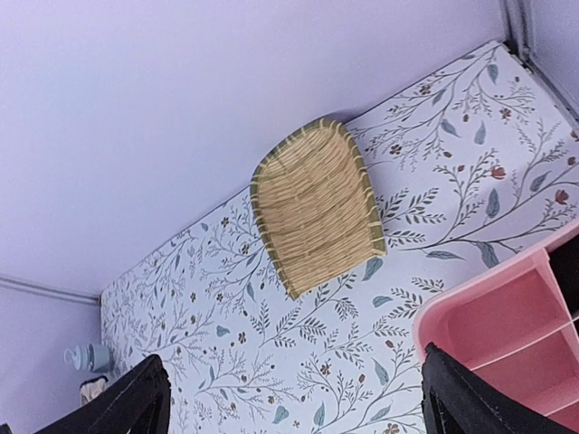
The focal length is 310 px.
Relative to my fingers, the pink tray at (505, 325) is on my right.
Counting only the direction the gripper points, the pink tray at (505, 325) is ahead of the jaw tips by 0.097 m.
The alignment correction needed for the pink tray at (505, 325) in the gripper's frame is 0.196 m right and 0.100 m down.
